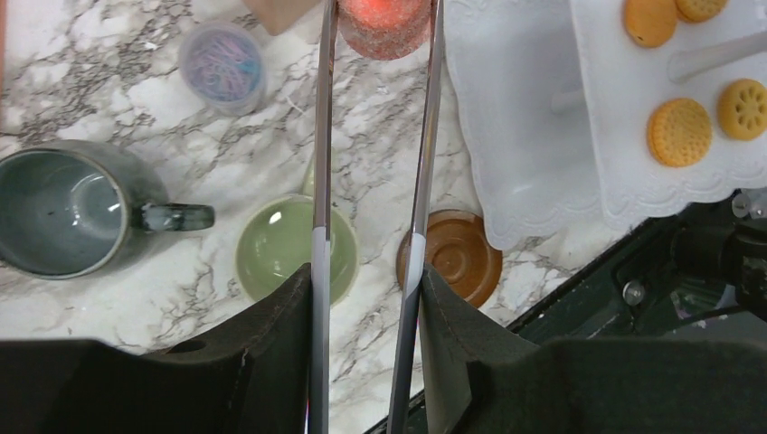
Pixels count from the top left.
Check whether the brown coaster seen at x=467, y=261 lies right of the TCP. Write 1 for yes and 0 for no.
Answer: 1
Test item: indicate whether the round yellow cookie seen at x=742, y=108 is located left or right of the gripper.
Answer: Right
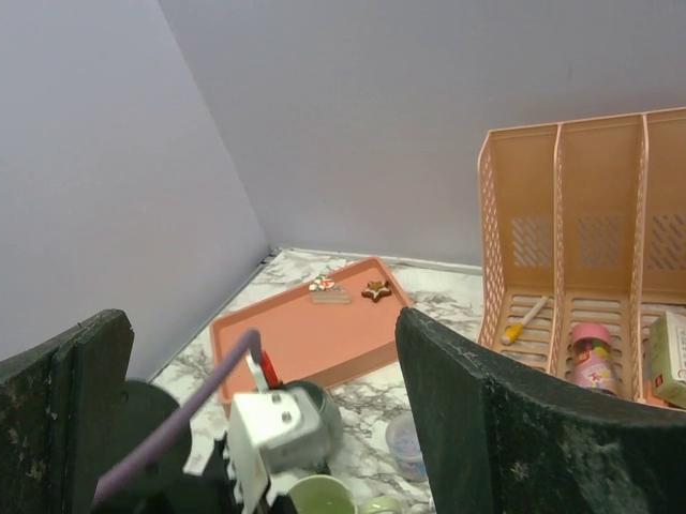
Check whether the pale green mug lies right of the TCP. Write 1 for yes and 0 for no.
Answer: 1
